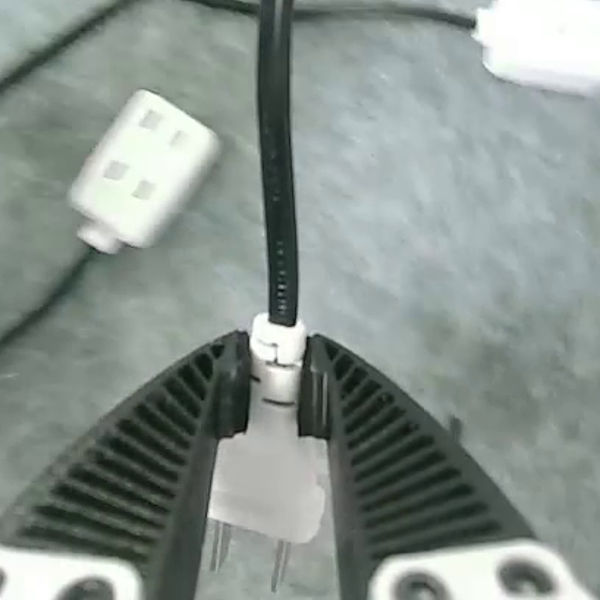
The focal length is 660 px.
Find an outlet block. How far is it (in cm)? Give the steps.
Position in the image: (143, 170)
Edge pixels: (92, 245), (185, 112)
Span in the image = √((185 − 92)² + (245 − 112)²) = 162 px
True span ≈ 5.8 cm
Distance = focal length × true span ÷ span in the image = 660 × 5.8 ÷ 162 = 23.6 cm
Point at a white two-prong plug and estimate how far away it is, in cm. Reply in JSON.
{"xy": [263, 483], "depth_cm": 13.0}
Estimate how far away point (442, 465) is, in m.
0.092
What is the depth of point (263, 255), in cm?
25.0
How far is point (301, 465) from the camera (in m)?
0.128
